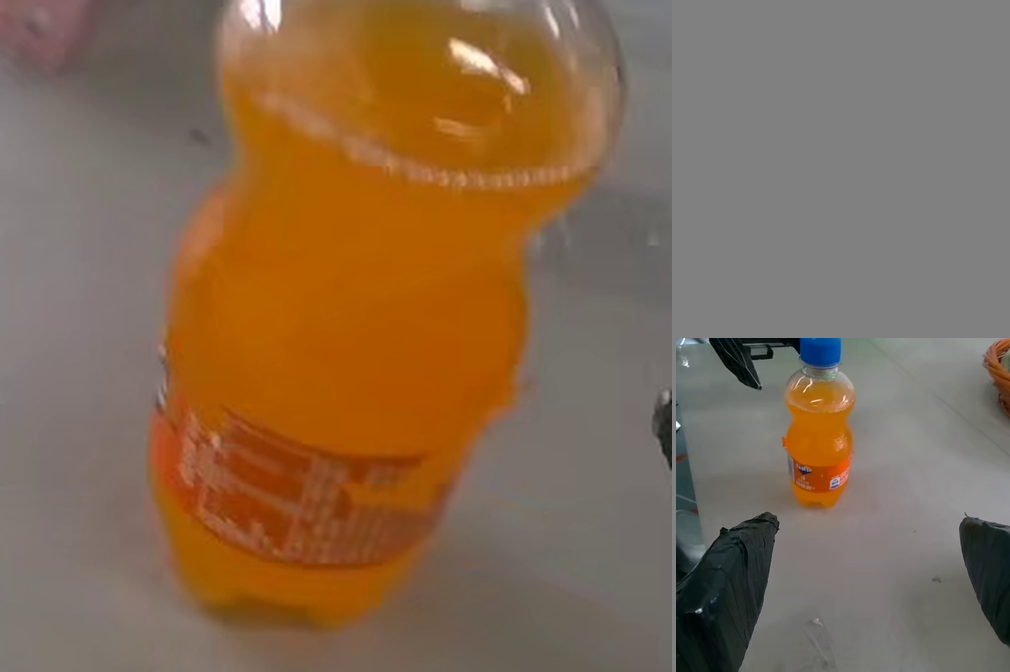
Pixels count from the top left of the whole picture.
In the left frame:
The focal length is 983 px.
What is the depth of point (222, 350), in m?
0.147
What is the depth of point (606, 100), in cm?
12.4
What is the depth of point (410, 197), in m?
0.118
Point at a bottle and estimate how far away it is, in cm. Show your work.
Position in the image: (385, 266)
Opposite edges: (235, 155), (557, 213)
Size in the image = √((557 − 235)² + (213 − 155)²) = 327 px
Real size ≈ 4.2 cm
Depth = focal length × real size ÷ size in the image = 983 × 4.2 ÷ 327 = 12.6 cm
